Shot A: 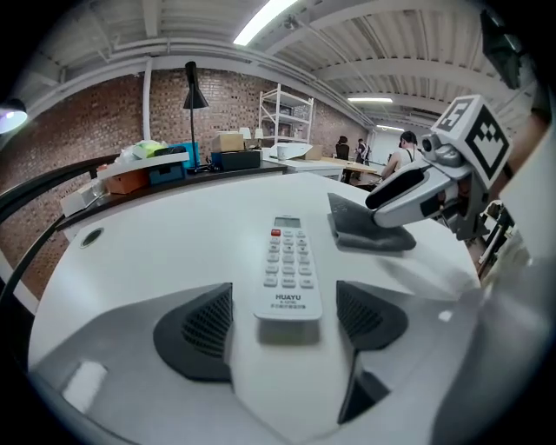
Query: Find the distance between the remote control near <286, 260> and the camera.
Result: 10.0 centimeters.
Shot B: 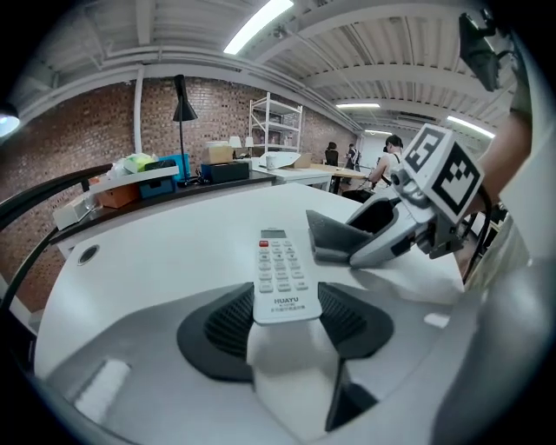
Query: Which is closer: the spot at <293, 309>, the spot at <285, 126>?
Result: The spot at <293, 309>.
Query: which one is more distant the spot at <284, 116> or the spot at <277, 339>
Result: The spot at <284, 116>.
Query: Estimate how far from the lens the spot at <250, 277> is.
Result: 14.8 centimeters.
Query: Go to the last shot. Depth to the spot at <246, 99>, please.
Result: 211.9 centimeters.
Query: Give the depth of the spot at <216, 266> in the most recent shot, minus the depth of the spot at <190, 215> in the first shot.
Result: -4.4 centimeters.
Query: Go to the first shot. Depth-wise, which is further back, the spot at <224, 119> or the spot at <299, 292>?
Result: The spot at <224, 119>.
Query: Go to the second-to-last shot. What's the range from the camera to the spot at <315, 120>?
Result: 318.2 centimeters.
